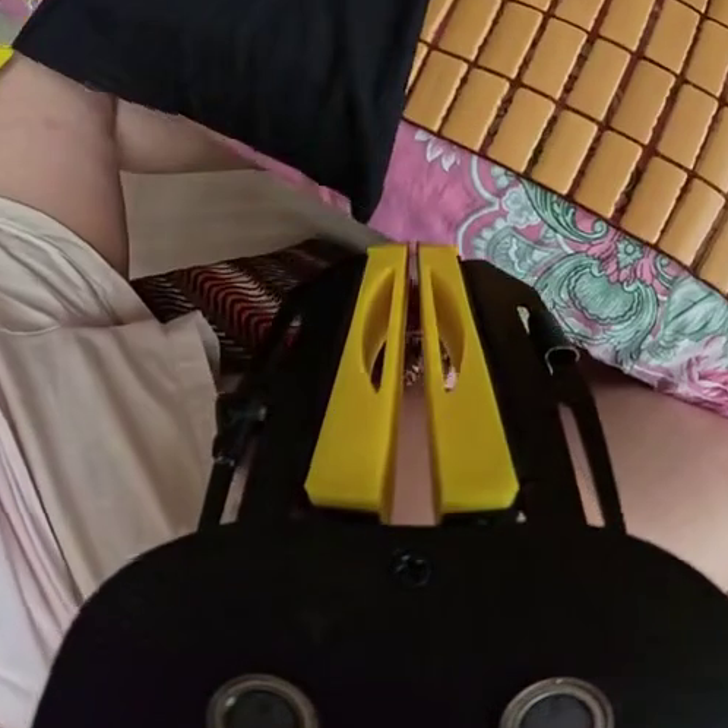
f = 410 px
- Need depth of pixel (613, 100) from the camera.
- 12.7 centimeters
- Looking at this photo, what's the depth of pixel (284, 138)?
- 20.2 centimeters
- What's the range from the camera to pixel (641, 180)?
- 13.5 centimeters
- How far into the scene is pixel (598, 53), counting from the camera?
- 11.9 centimeters
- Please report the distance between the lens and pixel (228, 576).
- 5.4 centimeters
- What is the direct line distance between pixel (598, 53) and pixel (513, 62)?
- 3.9 centimeters
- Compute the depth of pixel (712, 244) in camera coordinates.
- 13.1 centimeters
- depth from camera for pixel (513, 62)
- 13.5 centimeters
